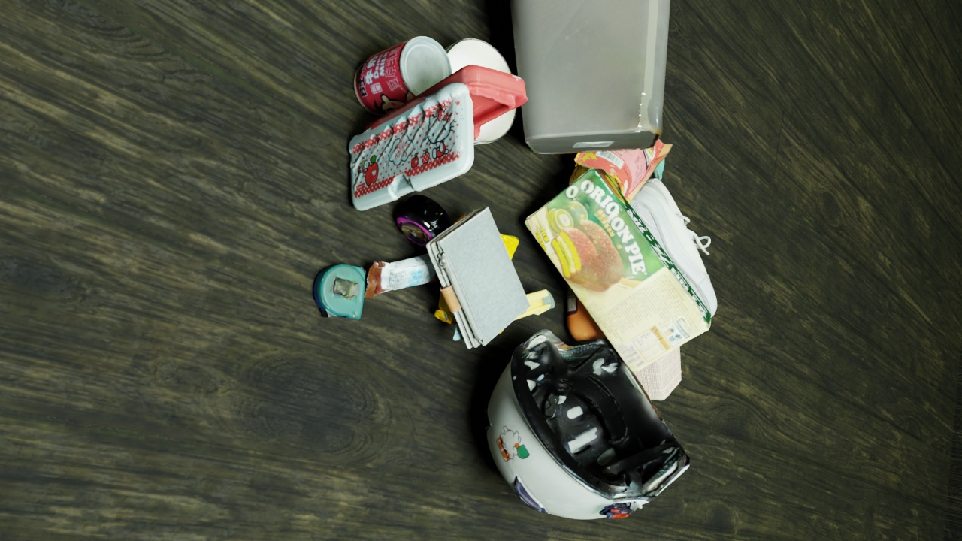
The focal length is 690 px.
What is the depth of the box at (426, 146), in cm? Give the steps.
Edges: (350, 189), (524, 84)
Physical size across the line of sight ≈ 20.0 cm
Size in pixels = √((524 - 350)² + (189 - 84)²) = 203 px
Distance = focal length · physical size / size in pixels = 690 · 20.0 / 203 = 68.0 cm
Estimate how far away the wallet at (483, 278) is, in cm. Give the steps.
Edges: (453, 224), (500, 333)
Physical size across the line of sight ≈ 13.2 cm
Size in pixels = √((500 - 453)² + (333 - 224)²) = 119 px
Distance = focal length · physical size / size in pixels = 690 · 13.2 / 119 = 76.5 cm
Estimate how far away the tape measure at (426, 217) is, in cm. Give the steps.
Edges: (405, 199), (435, 236)
Physical size across the line of sight ≈ 5.2 cm
Size in pixels = √((435 - 405)² + (236 - 199)²) = 48 px
Distance = focal length · physical size / size in pixels = 690 · 5.2 / 48 = 74.8 cm
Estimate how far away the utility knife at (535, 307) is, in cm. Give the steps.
Edges: (456, 328), (553, 298)
Physical size across the line of sight ≈ 12.2 cm
Size in pixels = √((553 - 456)² + (328 - 298)²) = 102 px
Distance = focal length · physical size / size in pixels = 690 · 12.2 / 102 = 82.5 cm
